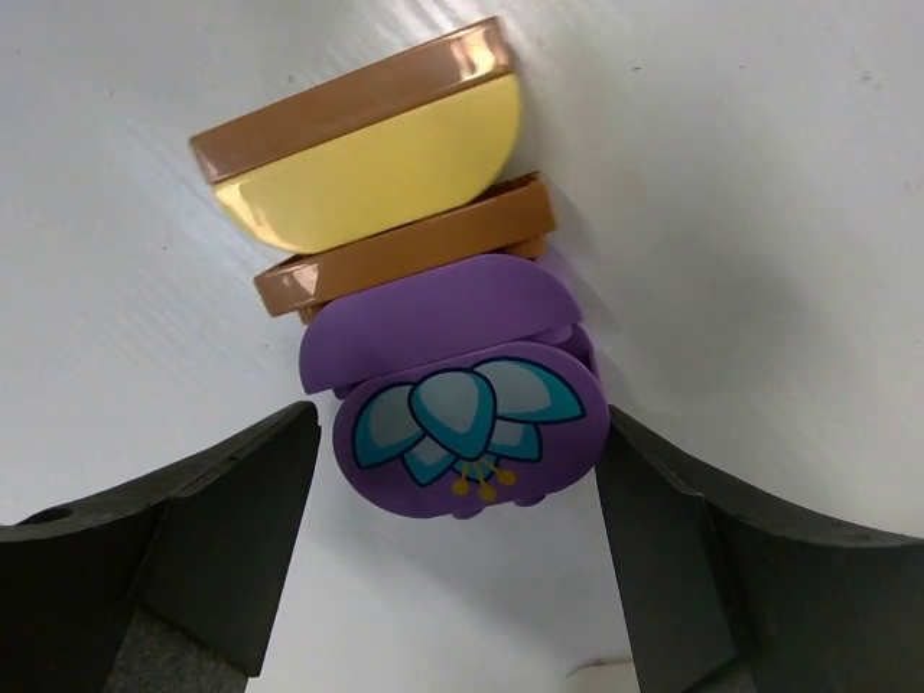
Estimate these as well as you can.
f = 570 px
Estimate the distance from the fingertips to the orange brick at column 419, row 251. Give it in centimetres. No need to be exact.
Around 5 centimetres to the orange brick at column 419, row 251.
